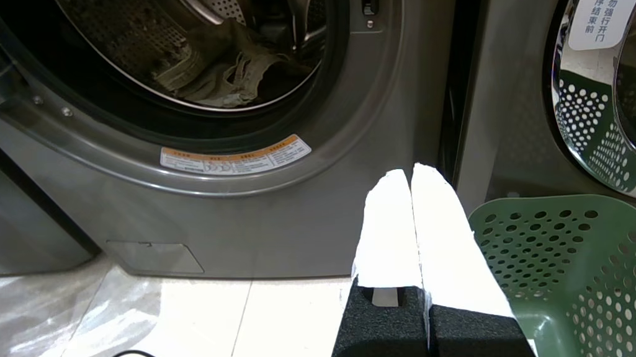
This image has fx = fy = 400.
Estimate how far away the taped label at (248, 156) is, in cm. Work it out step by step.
True size ≈ 24.4 cm
Opposite edges: (161, 165), (311, 150)
Apparent size = √((311 − 161)² + (165 − 150)²) = 151 px
Depth = focal length × true size / apparent size = 400 × 24.4 / 151 = 64.6 cm
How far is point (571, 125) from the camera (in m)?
0.50
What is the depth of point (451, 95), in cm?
59.2
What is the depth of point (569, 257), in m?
0.69
